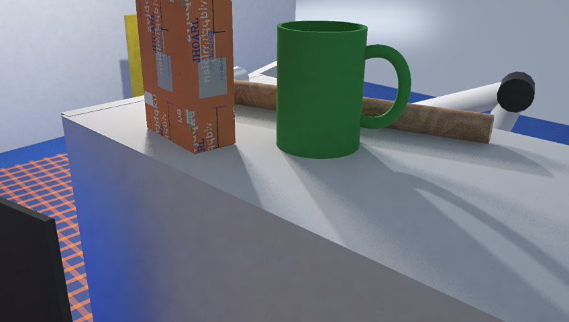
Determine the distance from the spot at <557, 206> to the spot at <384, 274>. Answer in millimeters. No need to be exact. Approx. 142 mm.
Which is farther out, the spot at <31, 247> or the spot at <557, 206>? The spot at <31, 247>.
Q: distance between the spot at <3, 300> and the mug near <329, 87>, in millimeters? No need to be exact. Approx. 333 mm.
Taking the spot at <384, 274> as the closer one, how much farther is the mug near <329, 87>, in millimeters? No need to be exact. Approx. 114 mm.
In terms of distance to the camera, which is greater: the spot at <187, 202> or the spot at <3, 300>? The spot at <3, 300>.
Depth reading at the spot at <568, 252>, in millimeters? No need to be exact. Approx. 283 mm.
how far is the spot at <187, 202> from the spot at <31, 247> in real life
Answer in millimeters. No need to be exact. Approx. 124 mm.
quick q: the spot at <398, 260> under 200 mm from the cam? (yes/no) No.
